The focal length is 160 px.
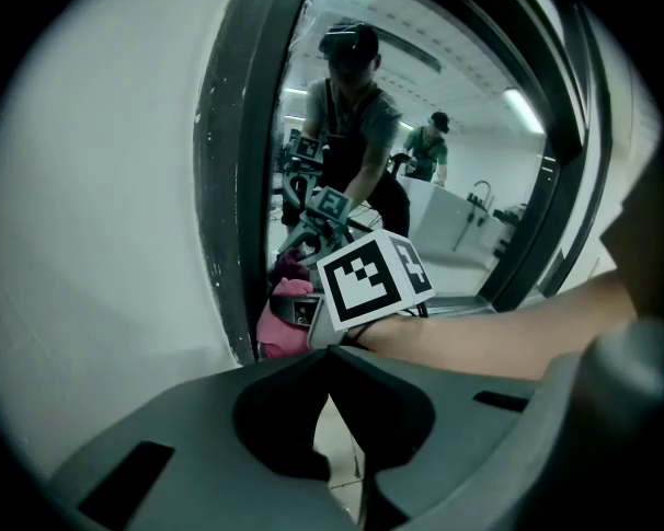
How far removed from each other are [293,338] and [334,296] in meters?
0.106

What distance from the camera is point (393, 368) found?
2.62 inches

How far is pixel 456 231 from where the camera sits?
1219 mm

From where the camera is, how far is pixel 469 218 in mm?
1183

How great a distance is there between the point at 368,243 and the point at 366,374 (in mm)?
86

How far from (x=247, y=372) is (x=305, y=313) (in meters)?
0.106

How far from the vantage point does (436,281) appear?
1051mm

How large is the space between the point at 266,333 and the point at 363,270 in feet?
0.507

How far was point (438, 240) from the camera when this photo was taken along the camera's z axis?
1223mm

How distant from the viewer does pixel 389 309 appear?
0.341ft

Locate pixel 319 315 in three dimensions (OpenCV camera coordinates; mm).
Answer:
(-11, 45, 142)

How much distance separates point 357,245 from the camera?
12.4 centimetres

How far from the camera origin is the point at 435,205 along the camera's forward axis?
41.21 inches

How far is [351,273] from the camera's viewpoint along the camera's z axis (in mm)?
123

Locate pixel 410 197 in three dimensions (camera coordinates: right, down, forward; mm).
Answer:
(625, -542, 1195)

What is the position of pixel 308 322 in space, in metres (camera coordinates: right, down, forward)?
(-0.024, 0.060, 0.165)
